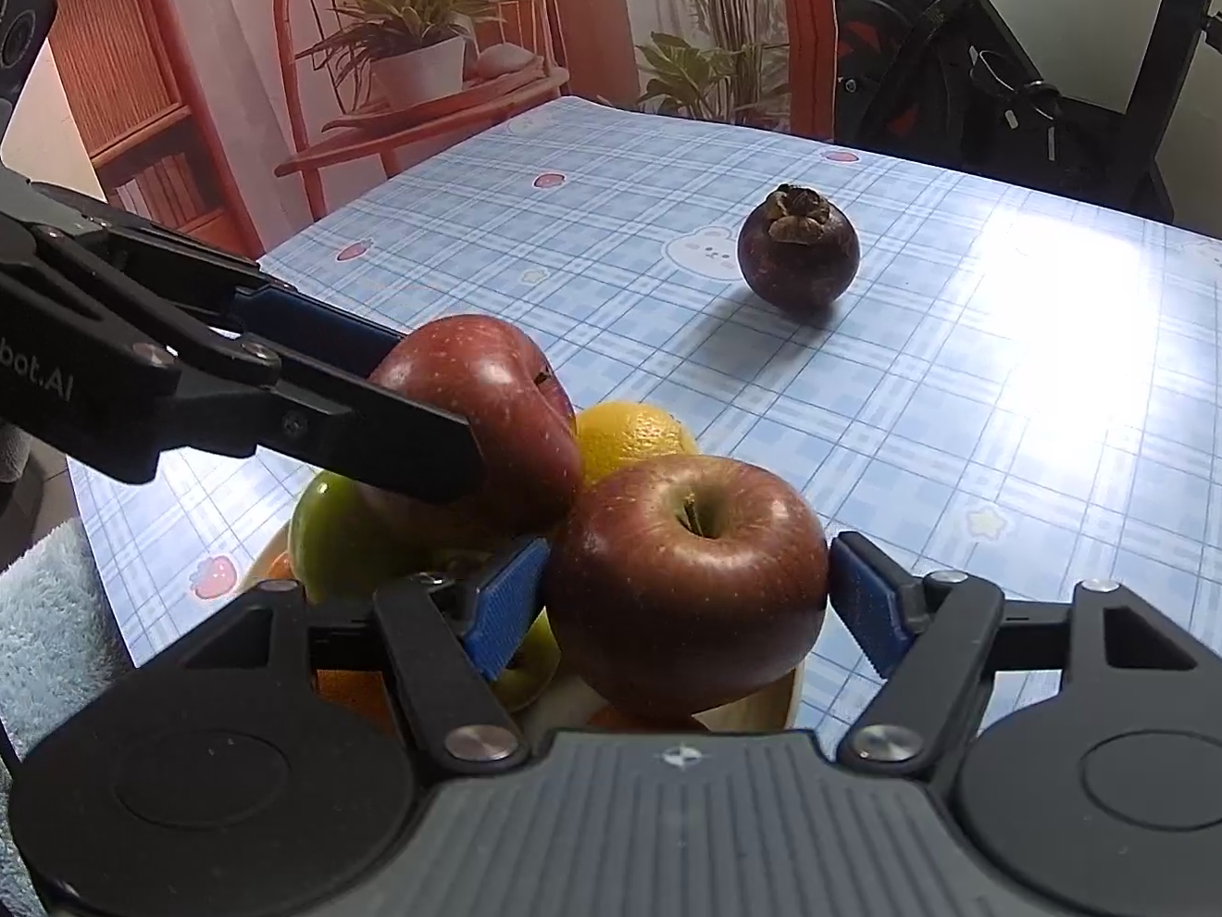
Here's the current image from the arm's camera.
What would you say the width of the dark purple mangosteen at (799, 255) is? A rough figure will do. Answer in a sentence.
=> From the image, the width of the dark purple mangosteen at (799, 255) is estimated at 6cm.
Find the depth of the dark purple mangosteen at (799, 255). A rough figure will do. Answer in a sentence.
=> The range from the camera to the dark purple mangosteen at (799, 255) is 31cm.
